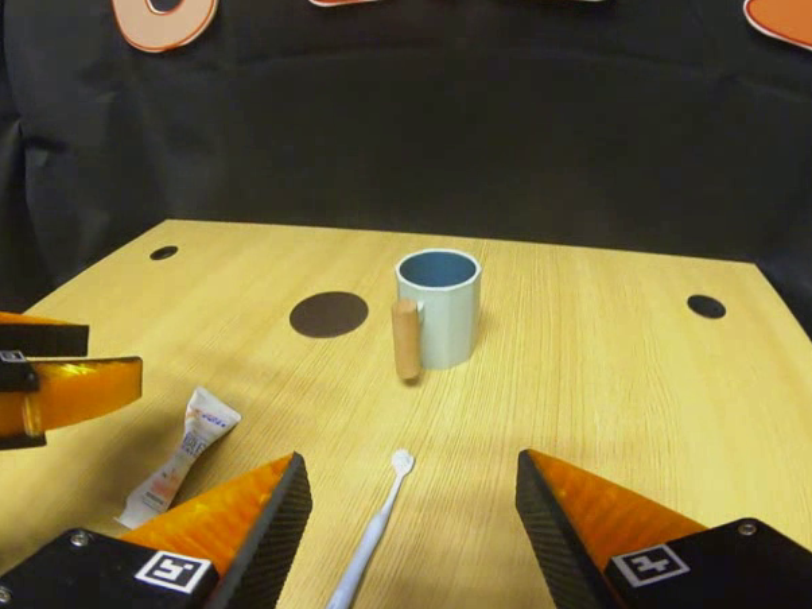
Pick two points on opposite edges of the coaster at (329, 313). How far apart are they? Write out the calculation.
Real size ≈ 8.6 cm
Edge pixels: (290, 315), (368, 315)
Size in the image = 368 − 290 = 78 px
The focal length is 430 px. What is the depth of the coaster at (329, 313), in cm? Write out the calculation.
Distance from the camera = focal length × real size ÷ size in the image = 430 × 8.6 ÷ 78 = 47.4 cm
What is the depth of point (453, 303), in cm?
33.5
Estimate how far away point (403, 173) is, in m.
0.573
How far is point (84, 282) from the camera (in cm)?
55.5
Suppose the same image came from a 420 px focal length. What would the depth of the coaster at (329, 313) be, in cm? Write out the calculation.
Distance from the camera = focal length × real size ÷ size in the image = 420 × 8.6 ÷ 78 = 46.3 cm
